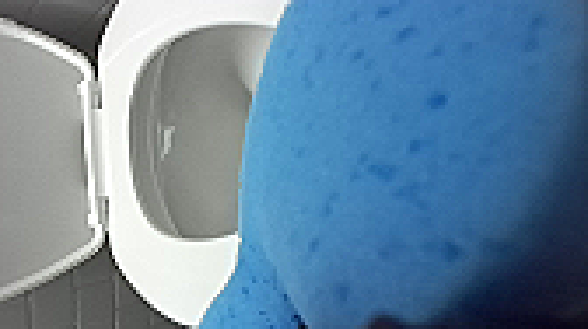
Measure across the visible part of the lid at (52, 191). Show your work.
Actual size ≈ 32.6 cm
Endpoints: (52, 43), (52, 278)
Apparent size = 278 − 43 = 235 px
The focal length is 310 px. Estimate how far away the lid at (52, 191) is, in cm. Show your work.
Depth = focal length × actual size / apparent size = 310 × 32.6 / 235 = 43.0 cm
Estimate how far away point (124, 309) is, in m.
0.78
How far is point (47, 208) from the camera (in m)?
0.42
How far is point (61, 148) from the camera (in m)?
0.43
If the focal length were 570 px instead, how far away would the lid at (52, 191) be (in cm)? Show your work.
Depth = focal length × actual size / apparent size = 570 × 32.6 / 235 = 79.1 cm
